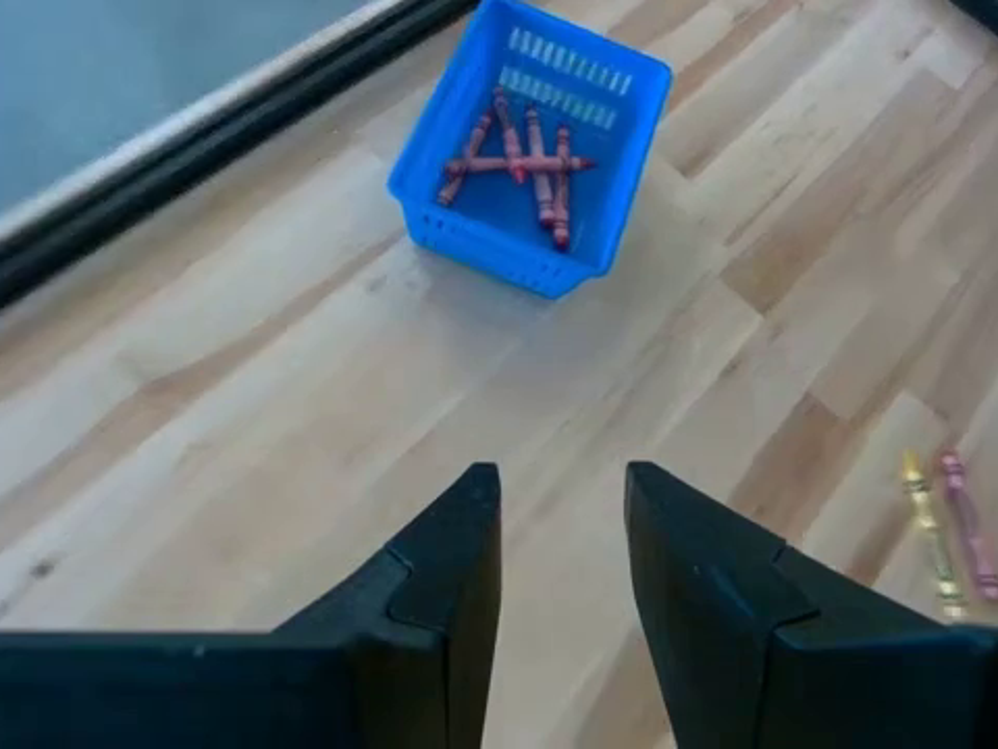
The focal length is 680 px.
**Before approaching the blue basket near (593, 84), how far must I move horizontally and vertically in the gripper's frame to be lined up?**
right 4.0 centimeters, then up 8.5 centimeters

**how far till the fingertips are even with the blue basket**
34.2 centimeters

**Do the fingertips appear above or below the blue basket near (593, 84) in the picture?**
below

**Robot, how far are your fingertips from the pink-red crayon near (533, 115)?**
35.6 centimeters

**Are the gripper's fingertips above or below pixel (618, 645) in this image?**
above

